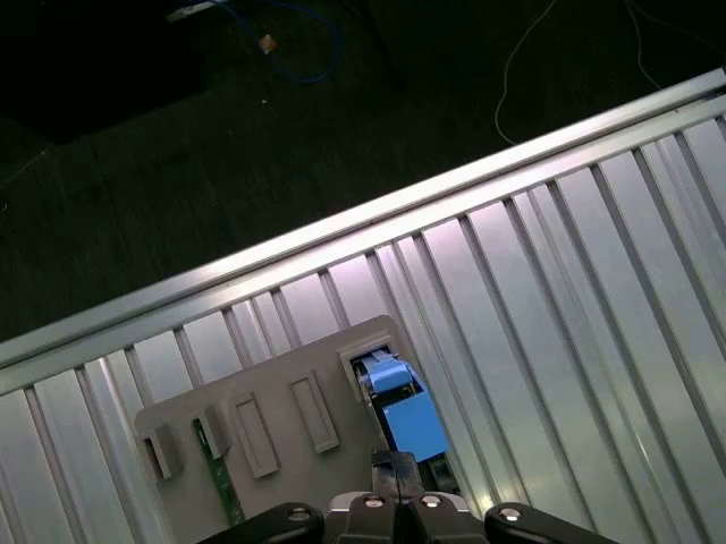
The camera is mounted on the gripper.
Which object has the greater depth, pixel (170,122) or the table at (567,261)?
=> pixel (170,122)
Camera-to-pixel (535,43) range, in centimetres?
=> 120.0 centimeters
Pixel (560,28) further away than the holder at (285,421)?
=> yep
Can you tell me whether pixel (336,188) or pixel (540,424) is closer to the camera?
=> pixel (540,424)
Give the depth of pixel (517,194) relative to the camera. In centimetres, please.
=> 36.1 centimeters
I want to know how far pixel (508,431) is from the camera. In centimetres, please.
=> 34.4 centimeters
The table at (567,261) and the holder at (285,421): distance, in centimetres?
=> 25.3 centimeters
